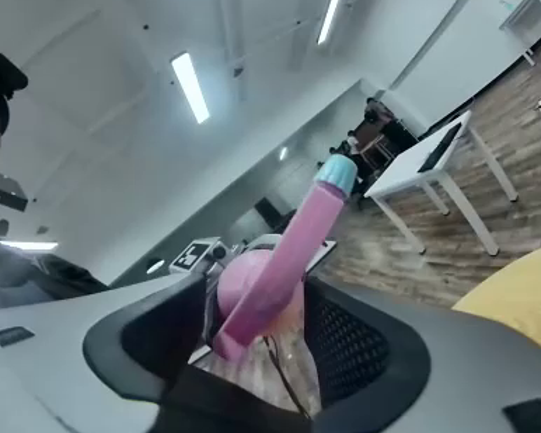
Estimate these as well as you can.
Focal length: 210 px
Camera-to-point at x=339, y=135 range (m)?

5.95

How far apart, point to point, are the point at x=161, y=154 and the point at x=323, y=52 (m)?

4.85

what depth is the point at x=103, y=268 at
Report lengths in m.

4.02

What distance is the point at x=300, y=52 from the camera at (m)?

3.99

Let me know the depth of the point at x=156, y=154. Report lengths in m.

3.98

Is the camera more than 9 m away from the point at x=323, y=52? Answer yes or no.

no

